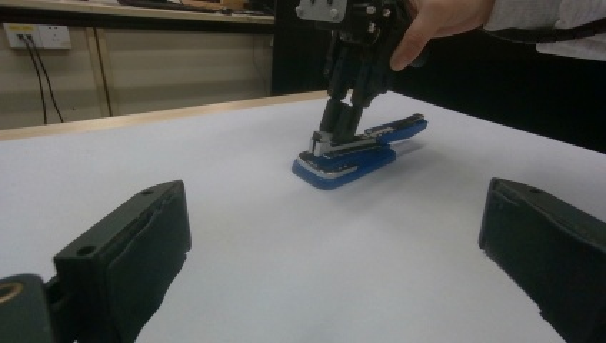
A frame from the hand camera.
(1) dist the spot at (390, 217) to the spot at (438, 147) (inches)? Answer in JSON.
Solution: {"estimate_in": 8.7}
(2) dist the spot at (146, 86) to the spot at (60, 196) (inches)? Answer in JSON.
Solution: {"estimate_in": 48.8}
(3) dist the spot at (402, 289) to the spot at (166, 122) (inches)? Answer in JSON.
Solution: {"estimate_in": 13.5}
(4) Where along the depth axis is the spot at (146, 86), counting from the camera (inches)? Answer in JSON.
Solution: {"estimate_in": 52.1}
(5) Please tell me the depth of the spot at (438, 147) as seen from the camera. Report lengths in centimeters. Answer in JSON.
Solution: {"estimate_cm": 44.6}
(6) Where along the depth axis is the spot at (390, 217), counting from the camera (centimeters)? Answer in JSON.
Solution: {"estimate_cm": 27.4}
